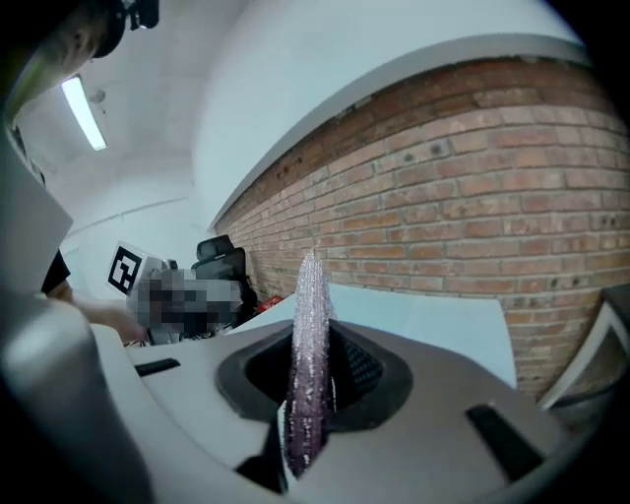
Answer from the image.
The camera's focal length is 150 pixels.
Operator: What's the range from the camera to the point at (300, 165)?
1: 65 cm
2: 112 cm
3: 38 cm
Robot: 1
Operator: Distance of the scrubber @ (309, 294) from the lens?
1: 5 cm
2: 21 cm
3: 44 cm
4: 10 cm
Robot: 4
Operator: Along the viewing direction, how far away is the point at (379, 325)?
1: 38 cm
2: 24 cm
Robot: 1
Operator: Can you see whether the point at (224, 244) or the point at (361, 183) is farther from the camera?
1: the point at (224, 244)
2: the point at (361, 183)
Robot: 1
